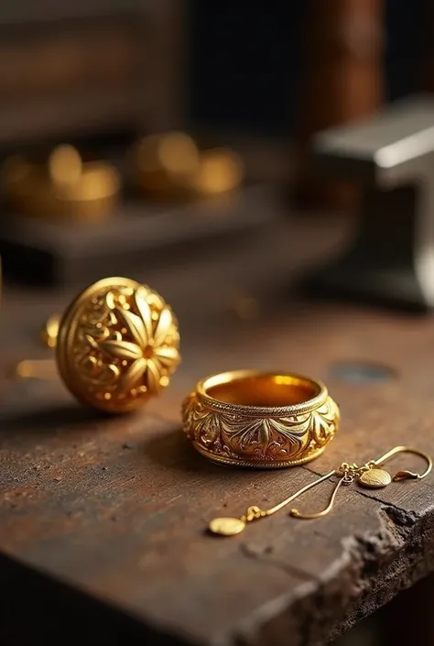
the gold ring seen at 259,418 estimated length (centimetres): 2.3
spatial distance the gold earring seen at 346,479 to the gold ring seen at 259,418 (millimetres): 16
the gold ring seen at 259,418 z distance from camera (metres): 0.250
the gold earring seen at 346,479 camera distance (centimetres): 25.2
